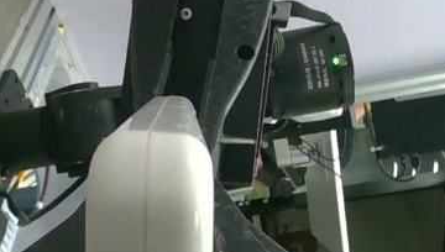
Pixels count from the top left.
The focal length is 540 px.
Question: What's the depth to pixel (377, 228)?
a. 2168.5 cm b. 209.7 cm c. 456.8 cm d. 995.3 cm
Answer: c

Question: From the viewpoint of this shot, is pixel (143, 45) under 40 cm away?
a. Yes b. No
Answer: a

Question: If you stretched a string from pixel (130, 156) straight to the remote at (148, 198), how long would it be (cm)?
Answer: 0.6 cm.

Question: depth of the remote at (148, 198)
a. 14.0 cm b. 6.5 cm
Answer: b

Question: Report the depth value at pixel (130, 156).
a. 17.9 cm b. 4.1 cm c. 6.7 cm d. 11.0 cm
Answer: c

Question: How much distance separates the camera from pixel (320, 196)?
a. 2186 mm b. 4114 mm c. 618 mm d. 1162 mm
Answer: d

